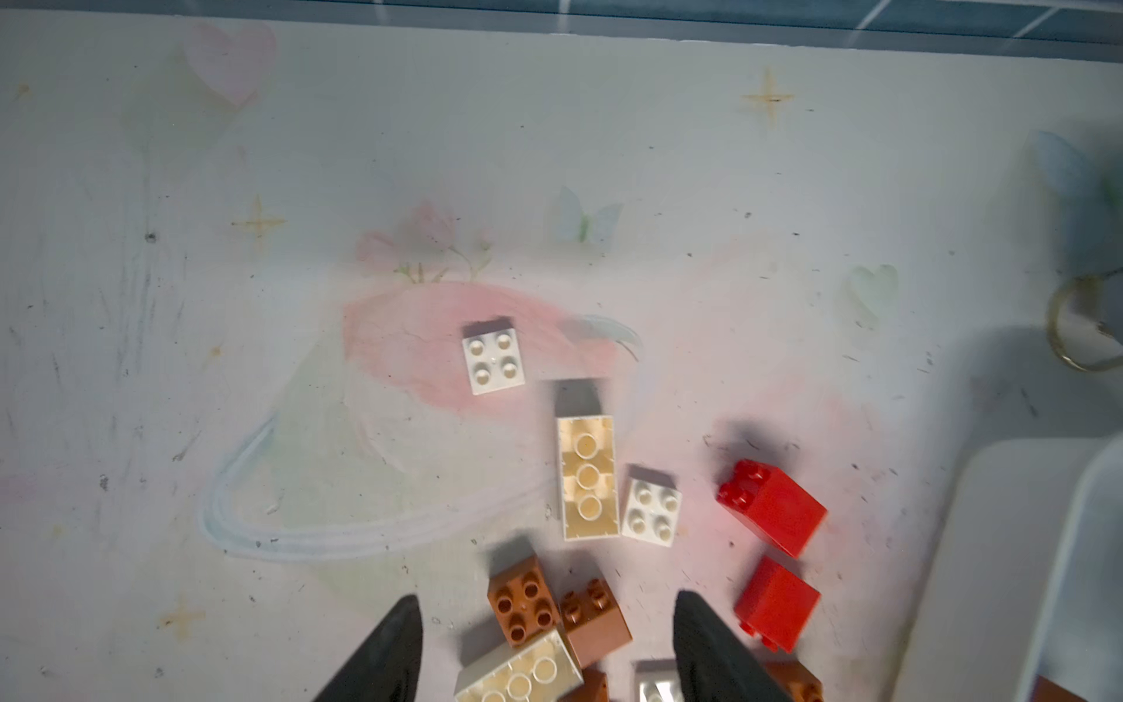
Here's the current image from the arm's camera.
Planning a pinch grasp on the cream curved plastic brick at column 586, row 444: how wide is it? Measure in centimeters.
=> Somewhere near 3.1cm.
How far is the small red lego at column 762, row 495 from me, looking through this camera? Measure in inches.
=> It's roughly 8.7in from the lens.
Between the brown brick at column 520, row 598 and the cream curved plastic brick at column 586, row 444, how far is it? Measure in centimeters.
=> Close to 8.8cm.
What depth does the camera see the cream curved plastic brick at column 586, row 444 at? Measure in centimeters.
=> 22.5cm, roughly.
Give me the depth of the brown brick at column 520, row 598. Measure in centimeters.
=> It's about 22.2cm away.
